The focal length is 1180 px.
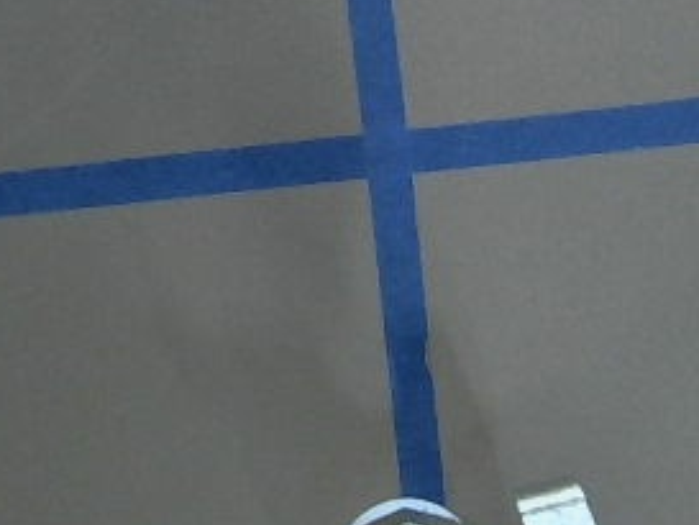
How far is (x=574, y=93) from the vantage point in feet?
0.858

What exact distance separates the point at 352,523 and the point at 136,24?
0.123 m

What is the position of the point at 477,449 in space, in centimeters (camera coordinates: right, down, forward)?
(2.9, 4.2, 27.2)

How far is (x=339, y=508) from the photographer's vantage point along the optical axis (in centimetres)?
27.4

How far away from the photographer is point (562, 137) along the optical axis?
263 mm

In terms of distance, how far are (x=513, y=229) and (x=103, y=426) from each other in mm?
103

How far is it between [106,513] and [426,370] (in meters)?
0.080

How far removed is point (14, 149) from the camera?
0.866 feet

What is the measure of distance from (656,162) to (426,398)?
74 mm

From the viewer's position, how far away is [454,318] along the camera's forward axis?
0.881 feet

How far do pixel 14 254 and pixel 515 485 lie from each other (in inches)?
4.93

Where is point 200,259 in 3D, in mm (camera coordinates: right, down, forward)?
(-34, -1, 267)

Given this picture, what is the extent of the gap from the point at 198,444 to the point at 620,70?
12.7 cm

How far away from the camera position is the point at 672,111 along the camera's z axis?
0.859ft

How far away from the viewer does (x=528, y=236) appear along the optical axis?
26.6 centimetres

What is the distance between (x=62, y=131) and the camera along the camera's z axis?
0.864ft

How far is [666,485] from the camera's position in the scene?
273 millimetres

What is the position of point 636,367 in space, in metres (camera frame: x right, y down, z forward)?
(0.065, 0.023, 0.270)
